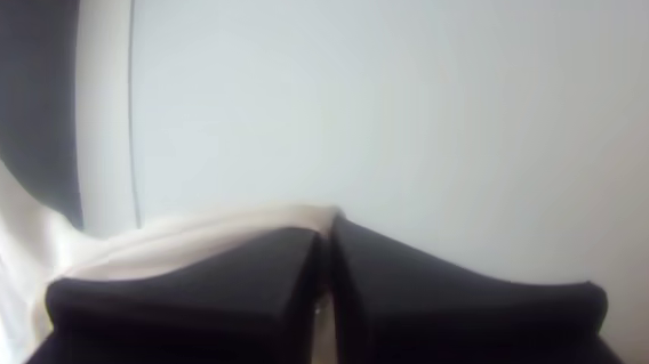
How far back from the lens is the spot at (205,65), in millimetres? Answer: 1148
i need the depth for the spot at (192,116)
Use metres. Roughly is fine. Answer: 1.20
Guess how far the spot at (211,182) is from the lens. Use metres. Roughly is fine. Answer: 1.19
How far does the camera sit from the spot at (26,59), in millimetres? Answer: 1411
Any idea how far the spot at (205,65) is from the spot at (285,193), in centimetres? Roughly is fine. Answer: 48
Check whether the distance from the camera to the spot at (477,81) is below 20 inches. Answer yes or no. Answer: No
